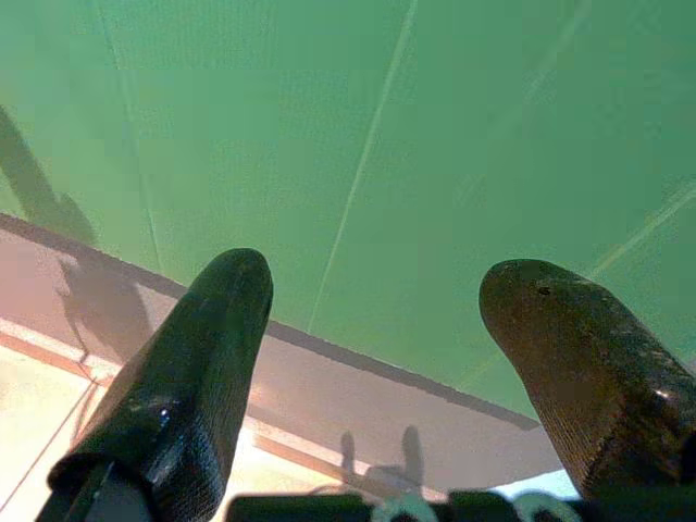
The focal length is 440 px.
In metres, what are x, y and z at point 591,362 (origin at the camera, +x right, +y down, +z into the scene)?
(0.037, 0.016, 0.065)

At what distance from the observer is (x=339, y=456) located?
22.70 inches

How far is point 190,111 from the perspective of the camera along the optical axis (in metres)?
0.186

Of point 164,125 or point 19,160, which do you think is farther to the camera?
point 19,160

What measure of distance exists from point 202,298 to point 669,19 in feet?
0.441

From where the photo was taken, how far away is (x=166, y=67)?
6.83 inches

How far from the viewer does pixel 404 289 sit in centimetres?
22.7

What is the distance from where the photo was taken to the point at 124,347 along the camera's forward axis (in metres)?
0.514

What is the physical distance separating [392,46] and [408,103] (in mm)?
20

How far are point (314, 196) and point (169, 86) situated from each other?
0.076 meters

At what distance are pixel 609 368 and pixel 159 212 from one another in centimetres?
23.8

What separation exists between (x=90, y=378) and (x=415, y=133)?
71.6cm

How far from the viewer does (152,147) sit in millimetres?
209

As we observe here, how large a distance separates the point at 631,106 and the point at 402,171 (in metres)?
0.078

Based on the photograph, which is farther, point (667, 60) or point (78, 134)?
point (78, 134)

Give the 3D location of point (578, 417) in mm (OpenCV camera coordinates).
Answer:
(36, 25, 67)

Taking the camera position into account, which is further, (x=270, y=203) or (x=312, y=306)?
(x=312, y=306)

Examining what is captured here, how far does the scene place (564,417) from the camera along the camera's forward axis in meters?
0.070

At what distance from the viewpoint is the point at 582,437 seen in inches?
2.59

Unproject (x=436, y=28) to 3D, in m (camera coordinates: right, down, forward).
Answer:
(0.028, -0.069, 0.132)

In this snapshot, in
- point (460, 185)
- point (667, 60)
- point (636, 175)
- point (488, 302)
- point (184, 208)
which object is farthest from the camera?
point (184, 208)

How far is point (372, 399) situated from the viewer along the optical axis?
0.375 m

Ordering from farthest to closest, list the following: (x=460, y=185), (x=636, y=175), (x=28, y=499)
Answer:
(x=28, y=499) → (x=460, y=185) → (x=636, y=175)
